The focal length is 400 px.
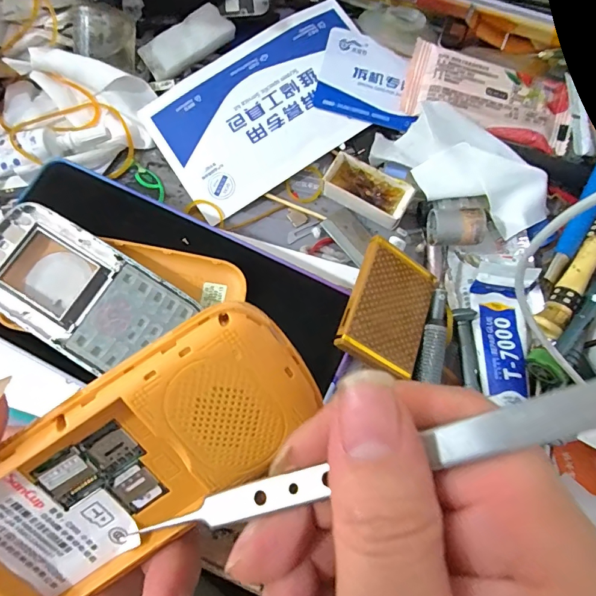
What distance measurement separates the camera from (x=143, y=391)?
106 millimetres

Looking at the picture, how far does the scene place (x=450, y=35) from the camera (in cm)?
24.9

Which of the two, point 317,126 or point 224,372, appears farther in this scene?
point 317,126

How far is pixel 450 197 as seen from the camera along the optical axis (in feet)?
0.724

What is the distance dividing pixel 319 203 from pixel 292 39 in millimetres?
99

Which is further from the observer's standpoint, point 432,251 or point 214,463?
point 432,251

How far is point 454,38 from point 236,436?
266 mm

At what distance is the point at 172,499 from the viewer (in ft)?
0.406

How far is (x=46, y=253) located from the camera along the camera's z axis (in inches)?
8.08

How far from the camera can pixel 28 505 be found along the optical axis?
0.115m

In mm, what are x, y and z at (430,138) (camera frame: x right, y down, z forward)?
(70, -85, 215)

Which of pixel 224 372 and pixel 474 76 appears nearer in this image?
pixel 224 372

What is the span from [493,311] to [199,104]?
0.666 feet

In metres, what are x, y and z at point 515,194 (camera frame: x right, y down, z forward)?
(0.118, -0.057, 0.220)

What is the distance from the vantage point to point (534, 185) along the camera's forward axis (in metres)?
0.219

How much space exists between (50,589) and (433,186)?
0.231 metres

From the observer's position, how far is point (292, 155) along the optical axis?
0.236 m

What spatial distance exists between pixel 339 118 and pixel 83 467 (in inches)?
8.41

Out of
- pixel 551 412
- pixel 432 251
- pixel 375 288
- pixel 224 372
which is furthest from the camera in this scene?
pixel 432 251

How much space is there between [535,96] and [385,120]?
0.087 metres

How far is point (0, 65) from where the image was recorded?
25.3cm

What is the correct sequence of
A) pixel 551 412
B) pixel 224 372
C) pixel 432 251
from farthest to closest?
pixel 432 251
pixel 224 372
pixel 551 412

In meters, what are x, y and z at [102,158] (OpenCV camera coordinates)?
(-0.114, -0.081, 0.235)
